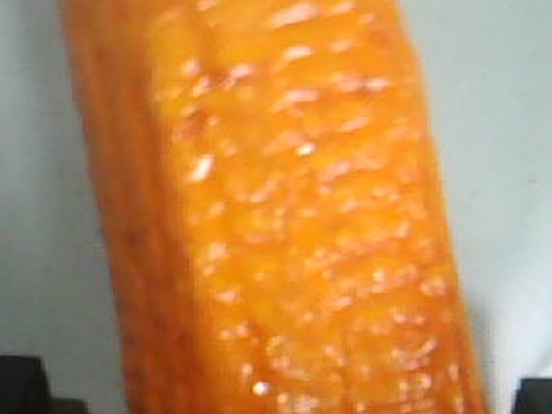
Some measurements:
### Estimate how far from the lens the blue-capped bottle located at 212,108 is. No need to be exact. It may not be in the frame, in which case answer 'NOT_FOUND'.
NOT_FOUND

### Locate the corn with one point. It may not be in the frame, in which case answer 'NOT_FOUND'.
279,280

